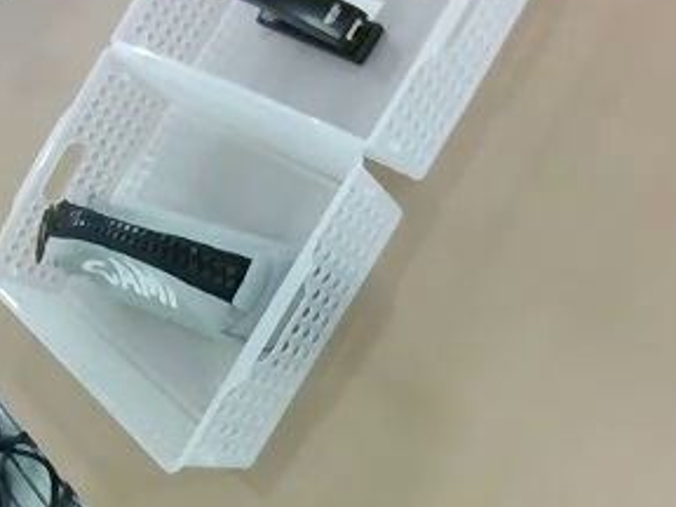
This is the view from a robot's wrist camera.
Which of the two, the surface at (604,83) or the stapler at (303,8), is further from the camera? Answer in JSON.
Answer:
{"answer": "stapler at (303,8)"}
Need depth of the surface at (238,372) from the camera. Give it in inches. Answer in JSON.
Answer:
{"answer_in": 18.5}
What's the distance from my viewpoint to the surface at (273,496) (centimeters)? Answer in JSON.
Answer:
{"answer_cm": 51.4}
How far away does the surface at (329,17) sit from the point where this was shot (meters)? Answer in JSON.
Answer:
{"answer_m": 0.576}
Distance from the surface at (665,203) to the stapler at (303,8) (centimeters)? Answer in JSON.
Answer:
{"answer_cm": 28.6}
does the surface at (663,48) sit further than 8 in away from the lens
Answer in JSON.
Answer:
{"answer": true}
